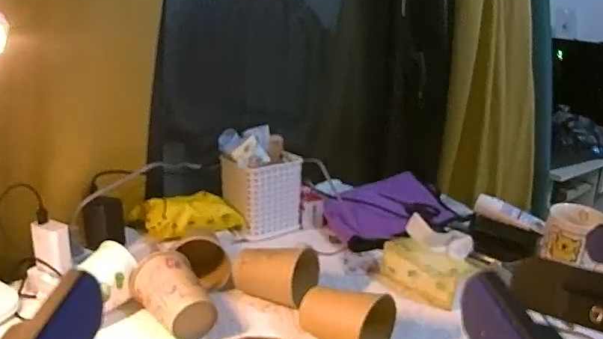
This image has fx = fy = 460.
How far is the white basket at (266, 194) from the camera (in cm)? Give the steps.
Actual span ≈ 11.1 cm
Opposite edges: (225, 198), (300, 195)
Apparent span = √((300 − 225)² + (198 − 195)²) = 75 px
Depth = focal length × actual span ÷ apparent span = 460 × 11.1 ÷ 75 = 68.1 cm
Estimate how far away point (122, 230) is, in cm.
55.4
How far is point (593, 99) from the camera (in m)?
1.471
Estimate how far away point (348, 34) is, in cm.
119.3
